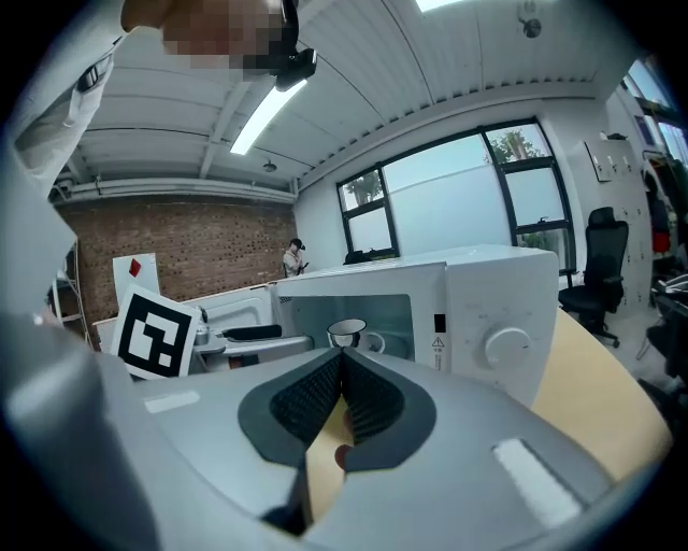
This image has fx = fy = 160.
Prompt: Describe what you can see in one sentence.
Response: A gripper with dark textured fingers reaches toward a white cup with a dark rim inside an open white microwave on a light wooden table, in a room with a brick wall, large windows, a black office chair and a person in the background.

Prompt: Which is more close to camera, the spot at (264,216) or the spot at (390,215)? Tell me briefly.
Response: The spot at (390,215) sits closer.

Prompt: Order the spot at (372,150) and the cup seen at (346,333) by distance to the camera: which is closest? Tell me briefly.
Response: The nearer one is the cup seen at (346,333).

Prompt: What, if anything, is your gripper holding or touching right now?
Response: The rim of a white cup, apparently

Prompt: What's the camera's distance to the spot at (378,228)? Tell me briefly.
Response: Roughly 2.64 m.

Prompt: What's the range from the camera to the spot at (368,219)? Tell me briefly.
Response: The spot at (368,219) sits about 2.73 m away.

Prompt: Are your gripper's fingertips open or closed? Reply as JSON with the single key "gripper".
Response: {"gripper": "closed"}

